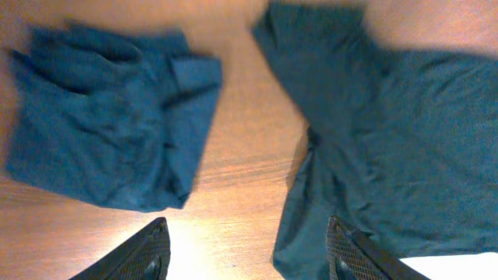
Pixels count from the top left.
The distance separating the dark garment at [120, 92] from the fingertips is 32.6 centimetres.
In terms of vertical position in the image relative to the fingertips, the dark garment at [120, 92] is further up.
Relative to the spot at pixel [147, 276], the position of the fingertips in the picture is higher.
